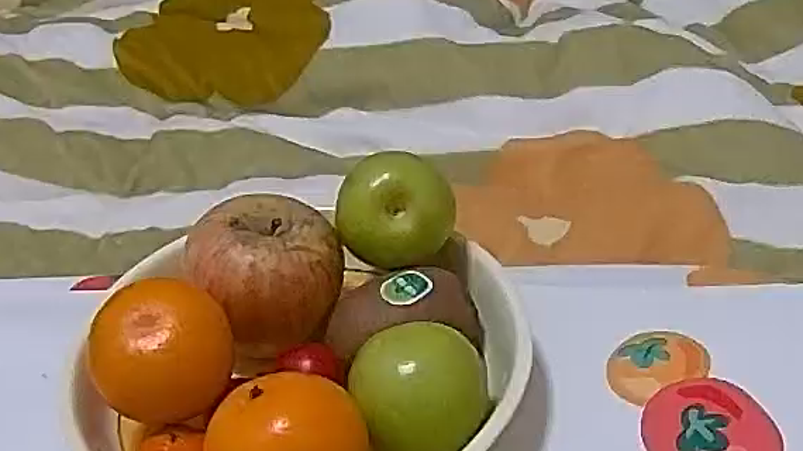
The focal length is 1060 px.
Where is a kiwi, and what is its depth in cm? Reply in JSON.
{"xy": [406, 309], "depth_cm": 42.7}
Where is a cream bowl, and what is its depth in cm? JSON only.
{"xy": [512, 368], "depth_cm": 42.1}
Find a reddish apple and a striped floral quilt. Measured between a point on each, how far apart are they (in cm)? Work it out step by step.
Reddish apple: at (261, 267), depth ≈ 41.8 cm
Striped floral quilt: at (241, 58), depth ≈ 100.1 cm
Gap in the image plane ≈ 30.9 cm
Depth gap = 100.1 − 41.8 = 58.3 cm
Total distance = √(gap in the image plane² + depth gap²) = √(30.9² + 58.3²) = 66.0 cm
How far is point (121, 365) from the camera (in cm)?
37.3
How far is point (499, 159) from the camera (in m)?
0.880
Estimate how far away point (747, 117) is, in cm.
88.5
